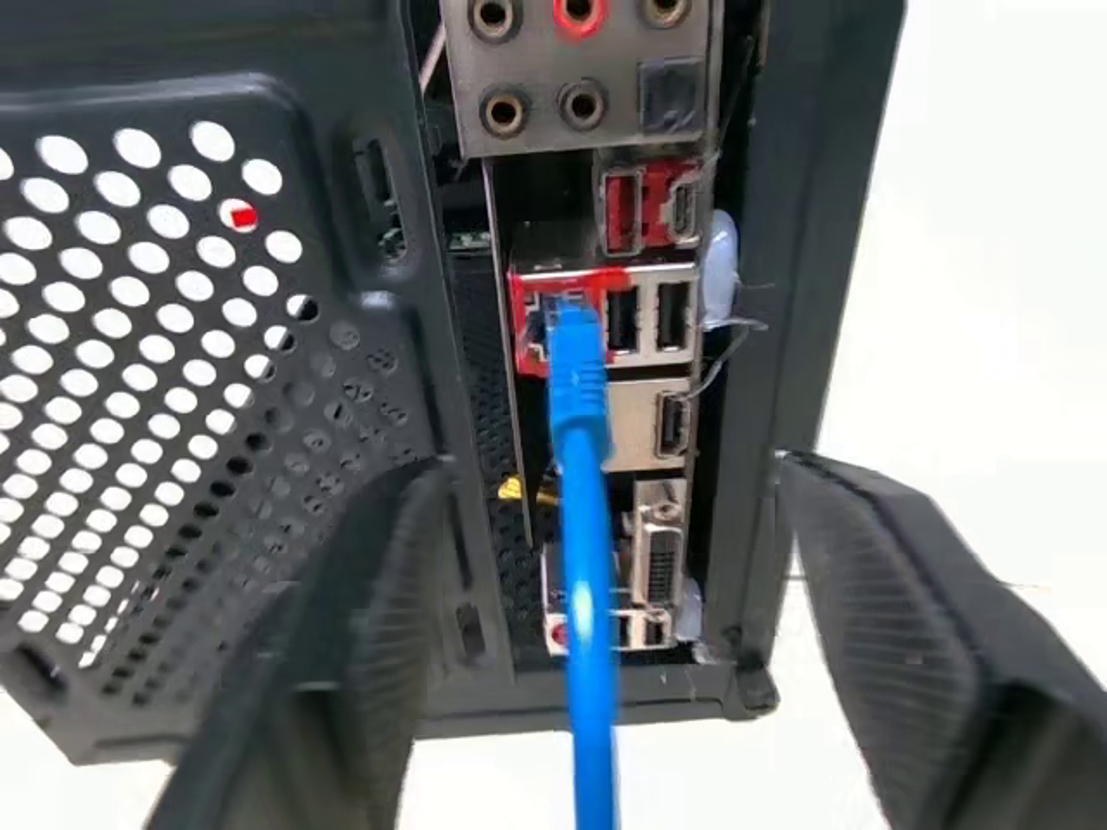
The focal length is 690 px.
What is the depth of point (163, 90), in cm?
9.4
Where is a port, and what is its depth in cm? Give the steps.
Position in the image: (670, 293)
Edges: (671, 350), (673, 284)
Size in pixels = sqrt((673 - 671)^2 + (350 - 284)^2) = 66 px
Actual size: about 1.2 cm
Distance from the camera = focal length * actual size / size in pixels = 690 * 1.2 / 66 = 12.5 cm
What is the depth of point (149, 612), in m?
0.152
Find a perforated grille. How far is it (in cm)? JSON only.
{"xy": [201, 402], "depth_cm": 12.3}
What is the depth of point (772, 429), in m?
0.141
